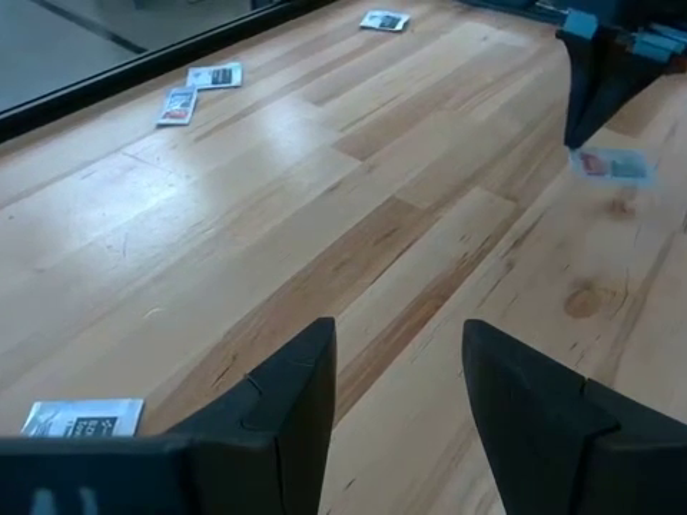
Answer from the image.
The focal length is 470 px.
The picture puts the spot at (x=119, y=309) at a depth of 29.0 cm.
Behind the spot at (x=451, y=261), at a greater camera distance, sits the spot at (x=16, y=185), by 7.8 cm.
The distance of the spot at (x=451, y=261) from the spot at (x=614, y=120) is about 24.8 cm.
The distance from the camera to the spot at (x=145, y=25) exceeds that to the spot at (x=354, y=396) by 274.6 cm.
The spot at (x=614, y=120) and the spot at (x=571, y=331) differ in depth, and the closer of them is the spot at (x=571, y=331).
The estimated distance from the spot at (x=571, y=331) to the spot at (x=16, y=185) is 42.6 cm.
